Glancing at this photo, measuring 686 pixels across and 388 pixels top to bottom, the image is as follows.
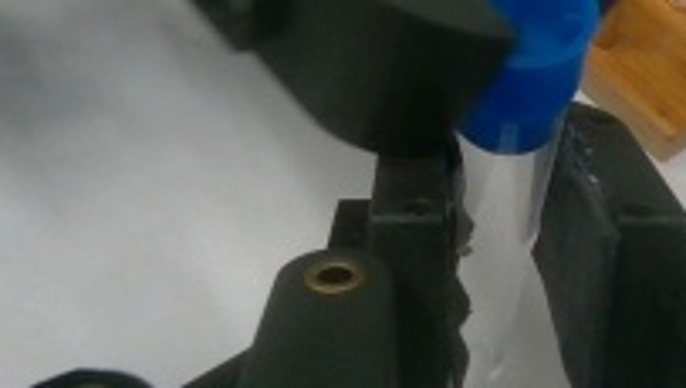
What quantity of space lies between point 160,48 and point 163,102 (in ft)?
0.095

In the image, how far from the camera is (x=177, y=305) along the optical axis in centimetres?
22.7

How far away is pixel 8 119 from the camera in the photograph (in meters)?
0.277

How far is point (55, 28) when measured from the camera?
0.303m

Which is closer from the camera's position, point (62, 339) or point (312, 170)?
point (62, 339)

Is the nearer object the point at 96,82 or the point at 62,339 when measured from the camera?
the point at 62,339

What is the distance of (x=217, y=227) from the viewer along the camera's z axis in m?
0.241

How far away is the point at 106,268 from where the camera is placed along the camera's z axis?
23.7cm

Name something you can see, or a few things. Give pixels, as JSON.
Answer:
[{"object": "blue cap", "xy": [528, 52]}]

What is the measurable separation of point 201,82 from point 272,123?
3.5cm

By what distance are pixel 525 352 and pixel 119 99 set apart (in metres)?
0.170

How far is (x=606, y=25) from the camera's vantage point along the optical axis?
23.8cm

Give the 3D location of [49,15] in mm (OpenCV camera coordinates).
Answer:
(-119, -74, 308)

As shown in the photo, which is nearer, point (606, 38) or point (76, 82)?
point (606, 38)

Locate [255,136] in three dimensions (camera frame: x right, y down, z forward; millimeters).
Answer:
(-30, -20, 260)

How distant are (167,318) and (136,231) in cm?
3.4

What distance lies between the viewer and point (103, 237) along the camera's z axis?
0.244 metres

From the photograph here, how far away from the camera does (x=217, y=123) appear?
266 millimetres
